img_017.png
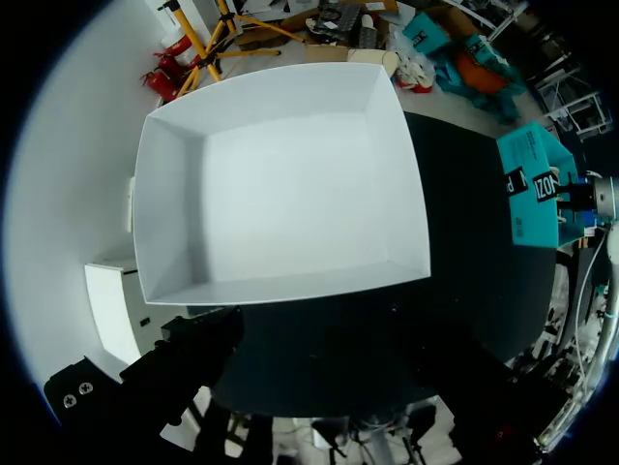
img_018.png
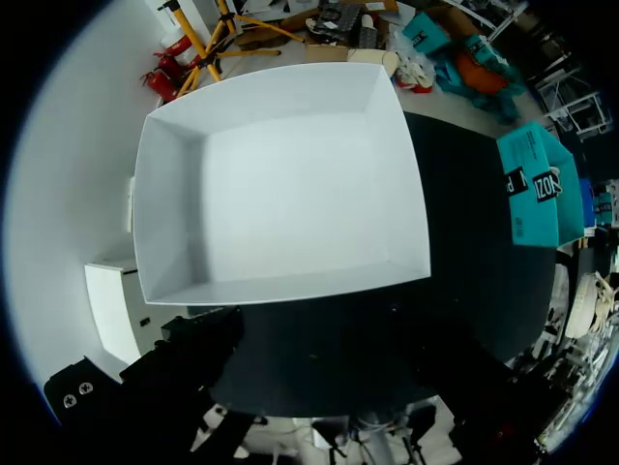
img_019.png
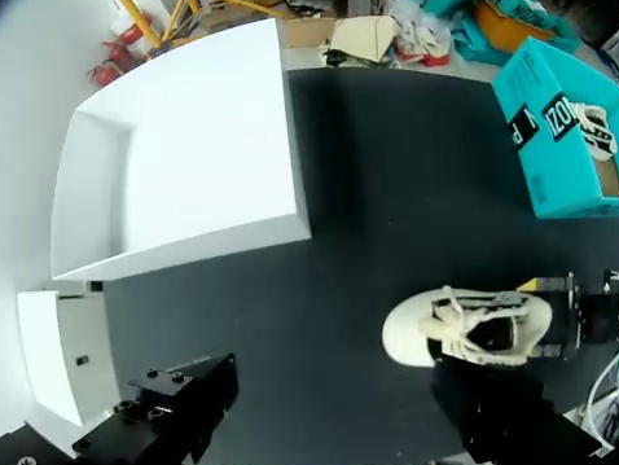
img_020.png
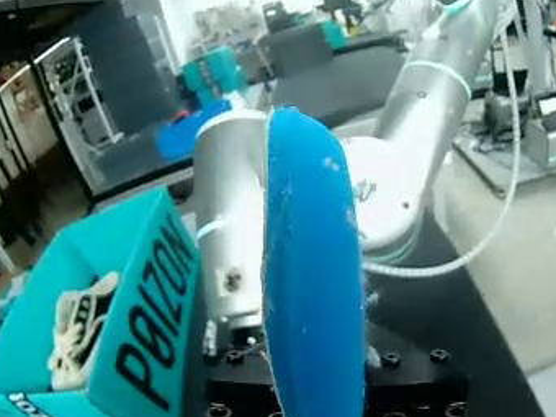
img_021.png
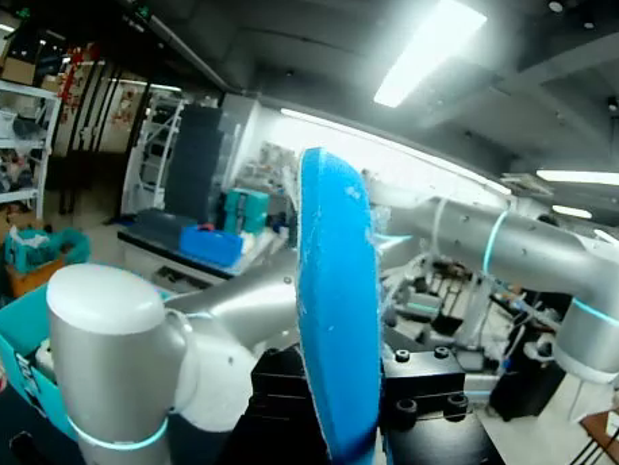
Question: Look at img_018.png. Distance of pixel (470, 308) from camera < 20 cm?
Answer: no

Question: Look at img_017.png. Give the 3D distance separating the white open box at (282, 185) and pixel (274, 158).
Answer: 5.4 cm

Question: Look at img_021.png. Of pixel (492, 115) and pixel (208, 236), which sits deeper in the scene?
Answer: pixel (492, 115)

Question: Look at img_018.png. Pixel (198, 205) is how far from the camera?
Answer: 34.1 cm

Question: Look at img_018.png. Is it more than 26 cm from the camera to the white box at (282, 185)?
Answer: yes

